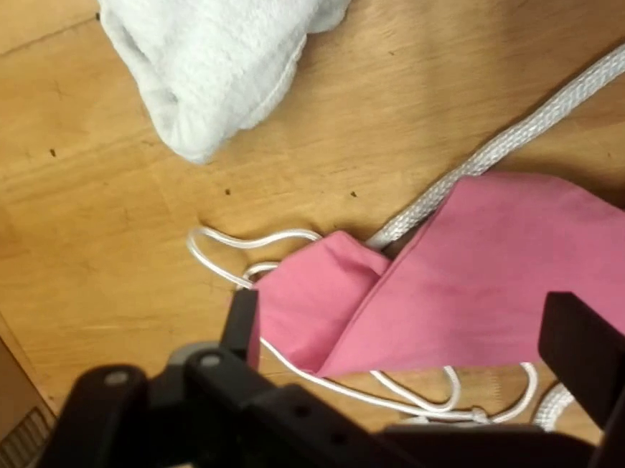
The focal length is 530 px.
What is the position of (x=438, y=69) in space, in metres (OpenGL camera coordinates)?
(0.076, 0.100, -0.321)

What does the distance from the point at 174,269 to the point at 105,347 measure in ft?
0.399

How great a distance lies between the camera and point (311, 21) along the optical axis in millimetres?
273

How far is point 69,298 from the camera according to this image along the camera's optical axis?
463mm

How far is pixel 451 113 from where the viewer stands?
32.9 cm

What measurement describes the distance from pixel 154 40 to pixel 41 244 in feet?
0.809

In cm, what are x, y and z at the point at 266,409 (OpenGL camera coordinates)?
(-0.8, -3.1, -9.1)

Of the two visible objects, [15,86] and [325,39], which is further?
[15,86]

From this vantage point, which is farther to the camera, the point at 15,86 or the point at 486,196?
the point at 15,86

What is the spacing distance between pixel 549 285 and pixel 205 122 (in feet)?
0.715

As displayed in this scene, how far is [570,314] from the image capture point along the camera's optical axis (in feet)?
0.476

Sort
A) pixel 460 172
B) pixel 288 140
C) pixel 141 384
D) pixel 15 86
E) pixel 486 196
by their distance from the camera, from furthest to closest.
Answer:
pixel 15 86 → pixel 288 140 → pixel 460 172 → pixel 486 196 → pixel 141 384

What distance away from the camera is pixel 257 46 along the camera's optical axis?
0.259m

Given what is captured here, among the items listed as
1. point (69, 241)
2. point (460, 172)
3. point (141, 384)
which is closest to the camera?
point (141, 384)

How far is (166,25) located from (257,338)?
0.198 metres

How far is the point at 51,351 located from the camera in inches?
19.57

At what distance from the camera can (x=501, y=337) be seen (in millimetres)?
338

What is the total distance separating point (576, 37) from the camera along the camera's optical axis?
0.979 ft

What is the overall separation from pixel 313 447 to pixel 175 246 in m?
0.351

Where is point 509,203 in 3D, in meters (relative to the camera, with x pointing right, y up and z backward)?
(0.114, 0.018, -0.306)

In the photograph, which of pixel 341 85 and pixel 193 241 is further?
pixel 193 241

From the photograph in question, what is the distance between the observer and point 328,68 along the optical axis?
1.098 feet

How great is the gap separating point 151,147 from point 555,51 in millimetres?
272
